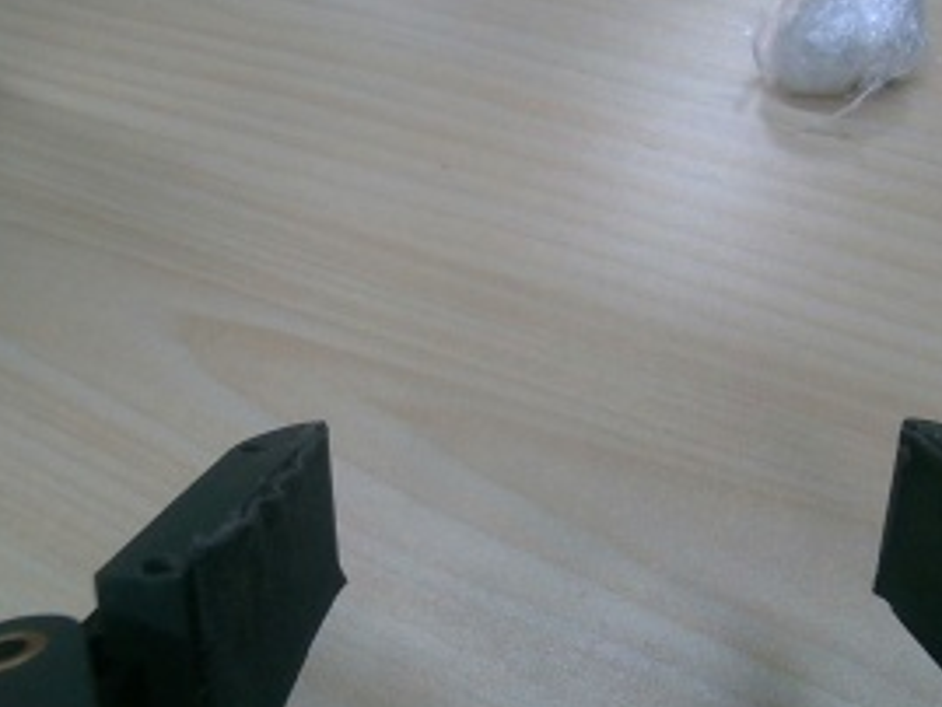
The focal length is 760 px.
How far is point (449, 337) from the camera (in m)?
0.16
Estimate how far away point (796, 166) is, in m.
0.19
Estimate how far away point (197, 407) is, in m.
0.15
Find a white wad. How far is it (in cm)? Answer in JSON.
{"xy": [845, 43], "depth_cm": 19.2}
